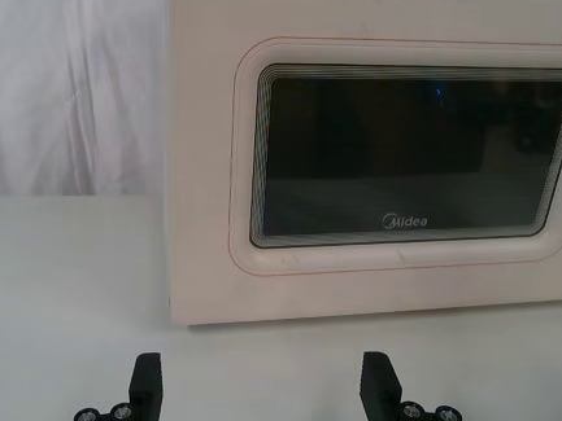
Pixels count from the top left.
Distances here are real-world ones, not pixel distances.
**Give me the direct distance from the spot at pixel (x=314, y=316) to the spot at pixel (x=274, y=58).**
~18.9 cm.

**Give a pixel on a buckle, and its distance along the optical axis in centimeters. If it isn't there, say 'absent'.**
absent

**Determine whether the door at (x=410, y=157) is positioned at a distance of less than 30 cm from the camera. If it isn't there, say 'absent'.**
No.

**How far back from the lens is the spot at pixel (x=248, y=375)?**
~34.8 cm.

